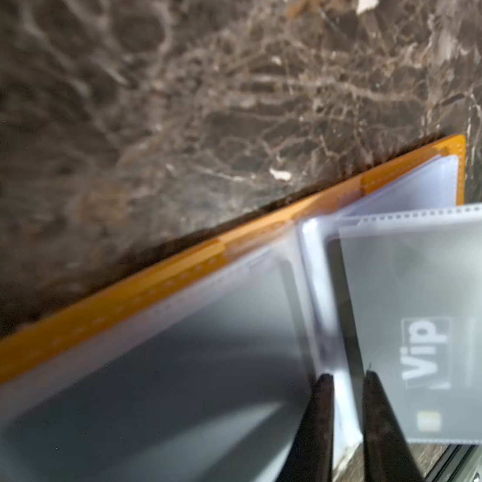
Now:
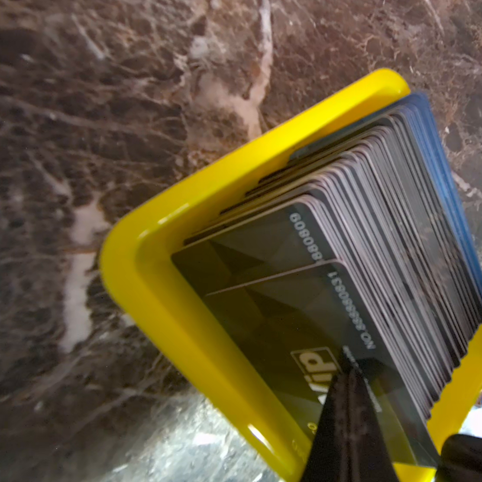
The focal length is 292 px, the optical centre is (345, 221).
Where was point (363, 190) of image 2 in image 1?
out of view
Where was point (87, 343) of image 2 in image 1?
out of view
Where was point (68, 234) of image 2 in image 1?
out of view
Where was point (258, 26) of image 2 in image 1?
out of view
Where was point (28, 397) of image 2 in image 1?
out of view
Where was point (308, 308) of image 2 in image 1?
out of view
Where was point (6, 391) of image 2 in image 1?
out of view
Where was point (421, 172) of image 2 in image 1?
out of view
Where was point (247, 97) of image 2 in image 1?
out of view
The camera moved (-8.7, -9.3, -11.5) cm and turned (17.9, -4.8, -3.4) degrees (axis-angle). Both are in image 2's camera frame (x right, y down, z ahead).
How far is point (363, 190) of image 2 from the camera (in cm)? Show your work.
In image 1: out of view, so can't triangulate
Depth ≈ 8.1 cm
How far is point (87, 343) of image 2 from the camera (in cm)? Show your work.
In image 1: out of view, so can't triangulate
Depth ≈ 8.4 cm
